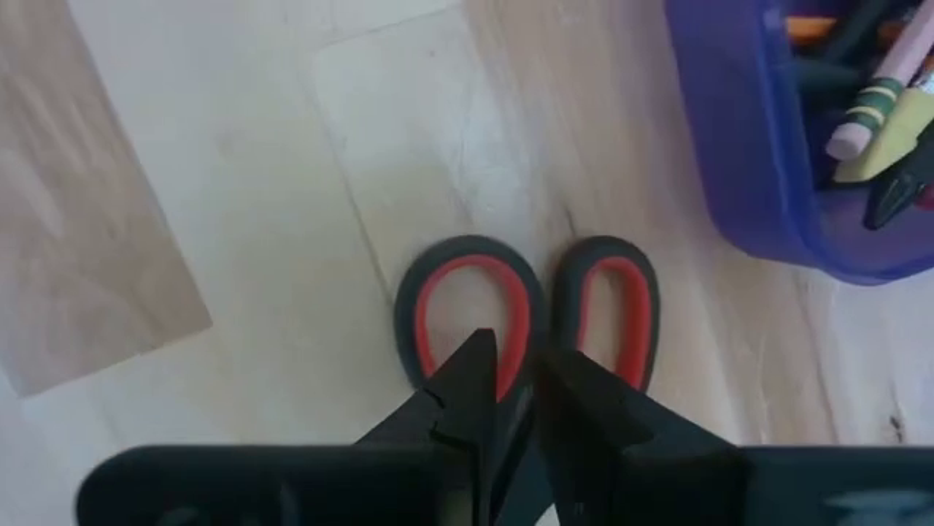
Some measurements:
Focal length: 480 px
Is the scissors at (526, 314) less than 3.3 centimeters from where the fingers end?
yes
